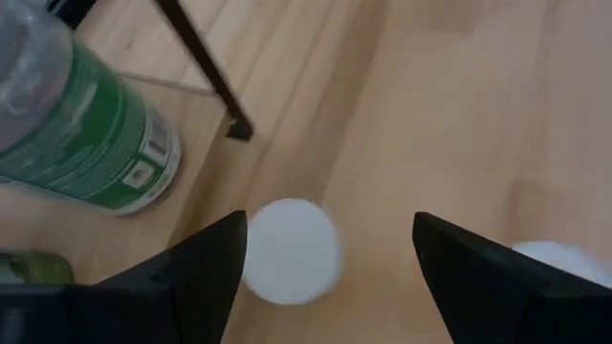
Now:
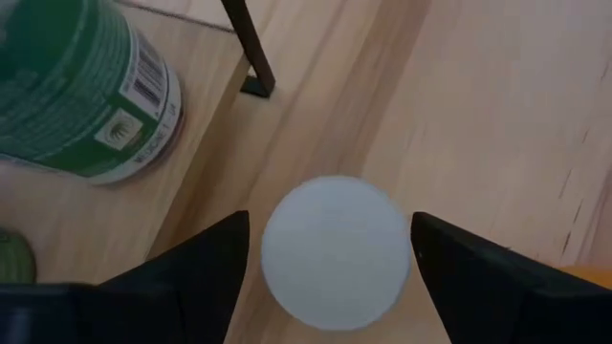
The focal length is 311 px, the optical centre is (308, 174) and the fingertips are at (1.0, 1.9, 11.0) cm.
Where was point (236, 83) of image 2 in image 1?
[222, 133]
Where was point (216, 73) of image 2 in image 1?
[206, 127]
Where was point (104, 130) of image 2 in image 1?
[129, 175]
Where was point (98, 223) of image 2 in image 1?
[119, 244]
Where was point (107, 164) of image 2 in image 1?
[128, 200]
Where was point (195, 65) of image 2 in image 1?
[189, 124]
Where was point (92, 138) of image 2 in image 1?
[121, 181]
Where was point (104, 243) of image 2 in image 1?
[124, 259]
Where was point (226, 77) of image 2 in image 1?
[213, 130]
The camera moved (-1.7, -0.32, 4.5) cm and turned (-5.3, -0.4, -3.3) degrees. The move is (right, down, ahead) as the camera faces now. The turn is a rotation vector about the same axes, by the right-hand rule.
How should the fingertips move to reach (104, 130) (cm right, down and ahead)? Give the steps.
In image 1: (129, 175)
Lens distortion: small
Without the rotation = (129, 175) rotated by (5.3, 0.4, 3.3) degrees = (132, 136)
Shift in x = 132 - 104 = 28 px
Pixels from centre = 132 - 308 = -176 px
Depth = (focal length · move right - pixels from centre · move ahead) / shift = (311 · (-1.7) - (-176) · 4.5) / 28 = (-528.7 - (-792)) / 28 = 263.3 / 28 = 9.4 cm
Right of the camera = (x - centre x) · depth / focal length = (104 - 308) · 9.4 / 311 = -6.2 cm
Down from the camera = (y - centre y) · depth / focal length = (130 - 174) · 9.4 / 311 = -1.3 cm
Offset = (right, down, depth) - fingertips = (-6.2, -1.3, 9.4) - (1.0, 1.9, 11.0) = (-7.2, -3.2, -1.6) cm
If I closed now, would that point be between the fingertips? no
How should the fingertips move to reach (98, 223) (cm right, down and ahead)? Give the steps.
In image 1: (119, 244)
Lens distortion: small
Without the rotation = (119, 244) rotated by (5.3, 0.4, 3.3) degrees = (122, 203)
Shift in x = 122 - 98 = 24 px
Pixels from centre = 122 - 308 = -186 px
Depth = (focal length · move right - pixels from centre · move ahead) / shift = (311 · (-1.7) - (-186) · 4.5) / 24 = (-528.7 - (-837)) / 24 = 308.3 / 24 = 12.8 cm
Right of the camera ≈ -8.8 cm
Down from the camera ≈ 2.0 cm
Offset = (right, down, depth) - fingertips = (-8.8, 2.0, 12.8) - (1.0, 1.9, 11.0) = (-9.8, 0.1, 1.8) cm
If I closed now, would that point be between the fingertips? no
